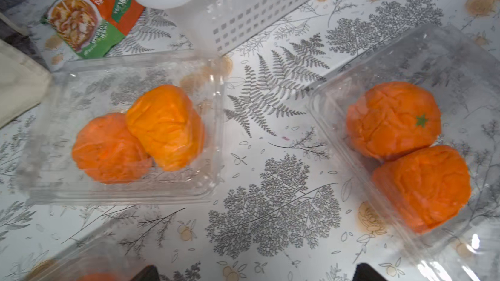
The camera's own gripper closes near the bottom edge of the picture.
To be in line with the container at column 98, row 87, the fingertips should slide 211 millimetres left.
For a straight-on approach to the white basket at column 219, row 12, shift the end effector 33 millimetres left and 118 millimetres up.
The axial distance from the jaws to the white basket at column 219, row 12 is 172 millimetres.
